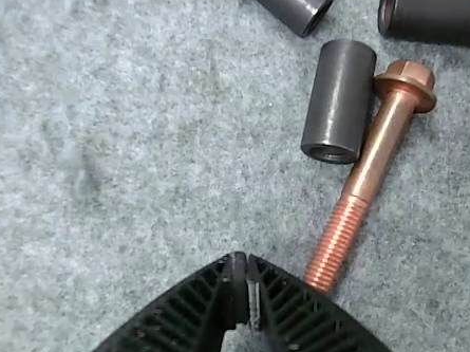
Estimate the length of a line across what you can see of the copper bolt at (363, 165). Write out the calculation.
Actual size ~ 6.7 cm
Endpoints: (307, 266), (420, 64)
Size in the image = sqrt((420 - 307)**2 + (266 - 64)**2) = 231 px
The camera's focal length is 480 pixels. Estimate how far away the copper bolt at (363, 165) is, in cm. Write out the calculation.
Depth = focal length * actual size / size in the image = 480 * 6.7 / 231 = 13.9 cm
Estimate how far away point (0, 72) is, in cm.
15.0
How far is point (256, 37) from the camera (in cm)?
16.0
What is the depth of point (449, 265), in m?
0.15
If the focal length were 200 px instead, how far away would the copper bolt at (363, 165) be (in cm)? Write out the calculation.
Depth = focal length * actual size / size in the image = 200 * 6.7 / 231 = 5.8 cm
